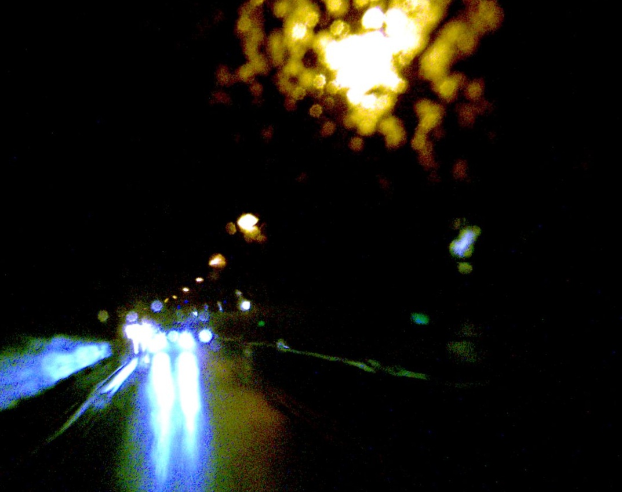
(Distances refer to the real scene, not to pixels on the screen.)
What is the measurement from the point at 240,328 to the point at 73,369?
118 feet

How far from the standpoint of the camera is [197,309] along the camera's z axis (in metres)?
75.0

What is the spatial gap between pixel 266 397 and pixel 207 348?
2101cm

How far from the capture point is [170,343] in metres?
27.6

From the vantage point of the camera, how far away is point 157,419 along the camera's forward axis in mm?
8662

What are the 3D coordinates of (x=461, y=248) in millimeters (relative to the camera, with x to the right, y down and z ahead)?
(3539, 110, 14035)

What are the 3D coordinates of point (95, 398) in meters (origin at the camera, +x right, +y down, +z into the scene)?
(-4.39, 3.11, 10.11)

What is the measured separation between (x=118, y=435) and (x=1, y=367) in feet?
8.80

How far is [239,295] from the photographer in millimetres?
48525

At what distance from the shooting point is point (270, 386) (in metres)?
12.9

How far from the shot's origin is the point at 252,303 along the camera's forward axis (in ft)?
145

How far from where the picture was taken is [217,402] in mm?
10496

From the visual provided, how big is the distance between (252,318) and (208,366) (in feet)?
83.4

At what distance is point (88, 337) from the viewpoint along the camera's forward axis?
56.4 ft

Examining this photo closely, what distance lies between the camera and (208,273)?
120ft

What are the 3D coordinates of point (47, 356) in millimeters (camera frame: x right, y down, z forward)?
(-6016, 2460, 11146)

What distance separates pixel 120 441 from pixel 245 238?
1528 centimetres

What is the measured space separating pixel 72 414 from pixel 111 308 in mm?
17361
